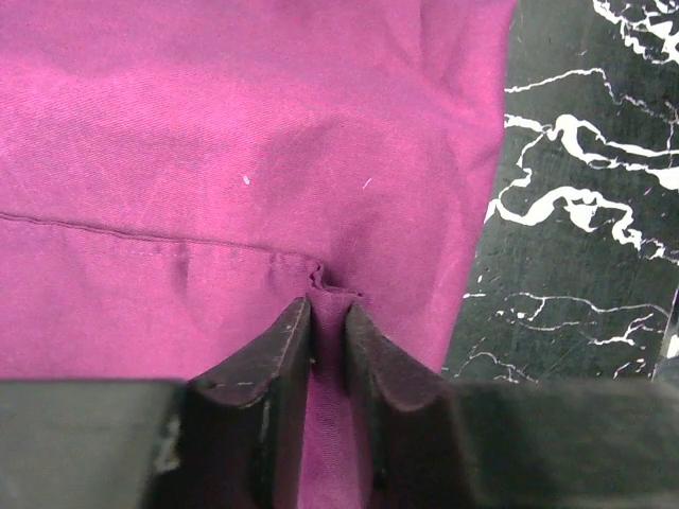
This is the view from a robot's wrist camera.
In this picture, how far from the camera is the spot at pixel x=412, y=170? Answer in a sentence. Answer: It's roughly 15.2 cm from the lens.
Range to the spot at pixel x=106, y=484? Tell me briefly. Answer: About 2.9 cm.
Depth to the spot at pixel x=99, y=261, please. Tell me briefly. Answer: Maybe 16.8 cm.
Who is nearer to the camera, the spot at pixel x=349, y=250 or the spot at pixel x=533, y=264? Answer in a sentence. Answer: The closer one is the spot at pixel x=349, y=250.
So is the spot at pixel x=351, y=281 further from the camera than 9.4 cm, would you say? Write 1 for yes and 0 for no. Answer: 1
